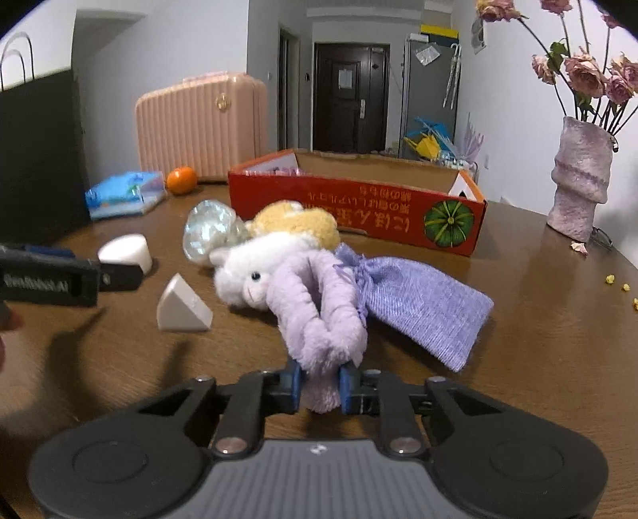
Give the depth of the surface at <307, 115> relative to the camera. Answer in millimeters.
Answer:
4146 mm
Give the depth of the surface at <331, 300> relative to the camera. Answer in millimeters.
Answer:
149 mm
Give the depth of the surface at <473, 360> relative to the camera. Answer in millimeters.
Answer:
191 mm
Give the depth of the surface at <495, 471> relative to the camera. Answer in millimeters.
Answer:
42 mm
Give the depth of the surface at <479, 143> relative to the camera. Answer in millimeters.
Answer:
1698 mm
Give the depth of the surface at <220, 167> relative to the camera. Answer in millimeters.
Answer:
562 mm
